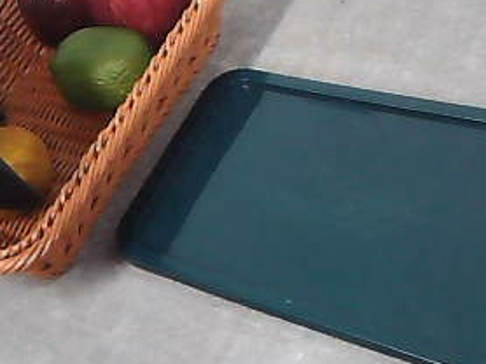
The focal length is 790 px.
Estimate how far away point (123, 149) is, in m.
0.505
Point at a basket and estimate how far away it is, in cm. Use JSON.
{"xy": [95, 147], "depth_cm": 46.9}
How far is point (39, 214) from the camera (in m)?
0.516
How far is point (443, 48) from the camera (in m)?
0.500
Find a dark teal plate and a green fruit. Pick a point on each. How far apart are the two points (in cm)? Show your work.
Dark teal plate: at (441, 235), depth ~ 42.8 cm
Green fruit: at (98, 63), depth ~ 51.3 cm
Difference across the image ~ 22.4 cm
Depth difference = 51.3 - 42.8 = 8.5 cm
Total distance = sqrt(difference across the image**2 + depth difference**2) = sqrt(22.4**2 + 8.5**2) = 24.0 cm
